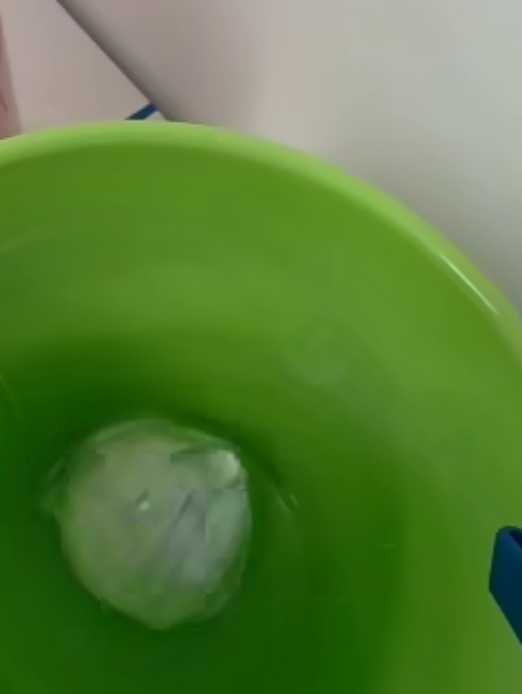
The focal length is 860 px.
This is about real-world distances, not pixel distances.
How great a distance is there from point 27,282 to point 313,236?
6.9 cm

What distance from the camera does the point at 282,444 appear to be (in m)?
0.271

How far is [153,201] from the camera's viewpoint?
0.188 meters

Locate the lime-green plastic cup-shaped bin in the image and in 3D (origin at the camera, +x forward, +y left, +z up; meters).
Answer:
[370,273], at (0.190, -0.023, 0.016)

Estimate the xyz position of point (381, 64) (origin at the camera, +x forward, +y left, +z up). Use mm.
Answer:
(285, -39, 93)

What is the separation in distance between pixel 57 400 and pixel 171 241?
0.273 feet

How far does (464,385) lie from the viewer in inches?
7.36

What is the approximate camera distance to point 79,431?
28.4cm

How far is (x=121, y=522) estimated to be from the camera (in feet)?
0.925

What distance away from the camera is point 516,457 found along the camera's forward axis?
17.8cm

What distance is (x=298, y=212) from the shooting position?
0.185m

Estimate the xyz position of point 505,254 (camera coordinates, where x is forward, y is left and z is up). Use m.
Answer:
(0.298, -0.081, 0.031)

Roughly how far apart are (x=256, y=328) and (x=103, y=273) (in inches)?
1.72

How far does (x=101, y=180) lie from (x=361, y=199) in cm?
5.4

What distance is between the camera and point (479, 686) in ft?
0.587

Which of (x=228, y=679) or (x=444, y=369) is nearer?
(x=444, y=369)

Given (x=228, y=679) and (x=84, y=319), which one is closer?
(x=84, y=319)

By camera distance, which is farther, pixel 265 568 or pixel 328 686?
pixel 265 568
